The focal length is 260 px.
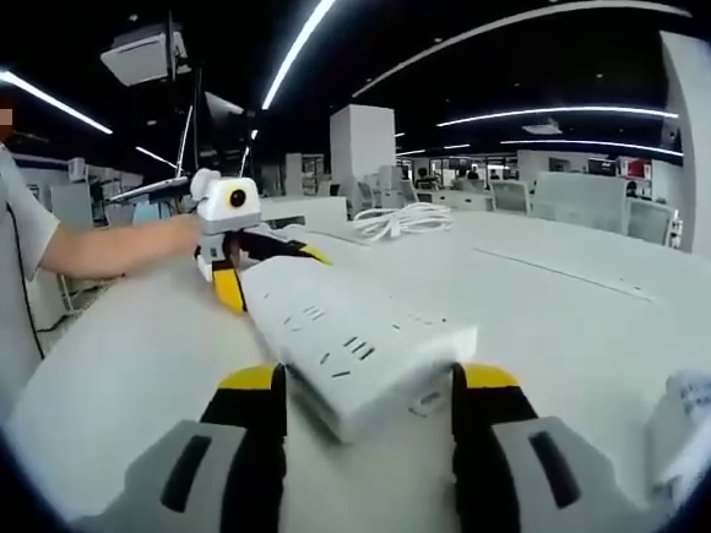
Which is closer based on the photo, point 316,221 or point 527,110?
point 316,221

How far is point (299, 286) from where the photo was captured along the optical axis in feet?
0.609

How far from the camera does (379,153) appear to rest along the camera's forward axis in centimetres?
431.5

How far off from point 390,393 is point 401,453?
0.090 feet

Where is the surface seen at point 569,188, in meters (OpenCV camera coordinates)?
(0.922, -0.332, 0.796)

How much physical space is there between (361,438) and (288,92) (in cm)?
482.7

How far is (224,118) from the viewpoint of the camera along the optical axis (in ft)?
4.518

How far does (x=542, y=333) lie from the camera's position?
145mm

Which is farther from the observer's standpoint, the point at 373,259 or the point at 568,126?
the point at 568,126

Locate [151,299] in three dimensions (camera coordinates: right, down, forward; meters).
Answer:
(-0.245, 0.042, 0.238)

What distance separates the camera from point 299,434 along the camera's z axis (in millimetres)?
96

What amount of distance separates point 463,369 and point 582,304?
0.179 meters

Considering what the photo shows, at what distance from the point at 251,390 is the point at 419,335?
0.242ft

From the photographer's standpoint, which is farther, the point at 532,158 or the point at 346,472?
the point at 532,158

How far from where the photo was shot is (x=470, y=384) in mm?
85

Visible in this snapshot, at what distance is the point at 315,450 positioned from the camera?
0.286 ft

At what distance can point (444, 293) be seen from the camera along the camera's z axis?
0.232 m

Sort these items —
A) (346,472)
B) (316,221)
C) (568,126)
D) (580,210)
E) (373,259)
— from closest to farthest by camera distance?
1. (346,472)
2. (373,259)
3. (580,210)
4. (316,221)
5. (568,126)

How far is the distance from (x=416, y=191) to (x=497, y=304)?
328.6 cm

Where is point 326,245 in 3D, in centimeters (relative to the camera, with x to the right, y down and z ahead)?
(-5.1, -3.7, 45.8)

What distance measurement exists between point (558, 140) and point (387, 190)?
3.479m

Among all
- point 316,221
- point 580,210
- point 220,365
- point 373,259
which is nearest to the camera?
point 220,365

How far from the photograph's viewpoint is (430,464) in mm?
75
